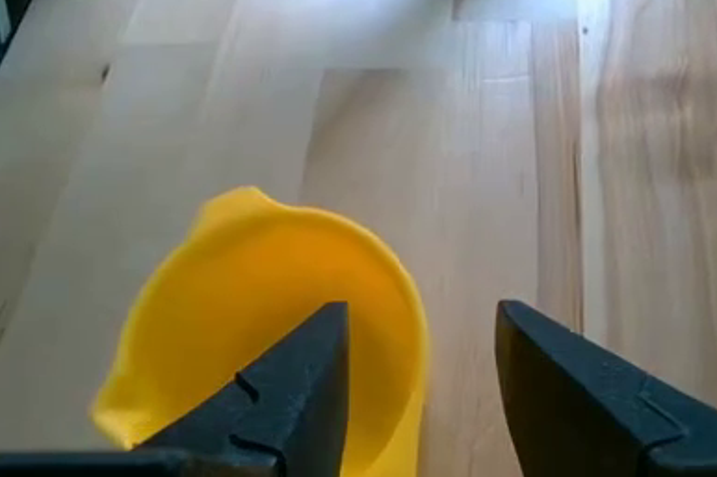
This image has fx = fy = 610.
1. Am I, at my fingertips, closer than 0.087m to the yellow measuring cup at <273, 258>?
Yep
